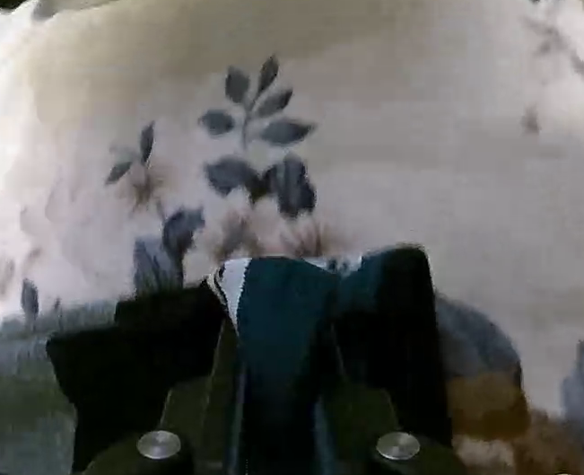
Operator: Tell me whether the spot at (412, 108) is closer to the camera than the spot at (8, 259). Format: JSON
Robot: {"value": true}
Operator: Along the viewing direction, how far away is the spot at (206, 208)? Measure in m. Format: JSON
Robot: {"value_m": 0.243}
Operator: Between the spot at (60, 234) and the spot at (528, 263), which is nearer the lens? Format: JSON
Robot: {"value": "spot at (528, 263)"}
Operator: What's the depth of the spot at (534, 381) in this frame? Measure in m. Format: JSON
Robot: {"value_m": 0.183}
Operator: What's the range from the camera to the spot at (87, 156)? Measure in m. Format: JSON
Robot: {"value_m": 0.274}
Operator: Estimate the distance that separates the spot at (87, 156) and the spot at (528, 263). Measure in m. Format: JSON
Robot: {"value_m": 0.218}
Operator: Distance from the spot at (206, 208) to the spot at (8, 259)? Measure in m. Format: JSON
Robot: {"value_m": 0.126}
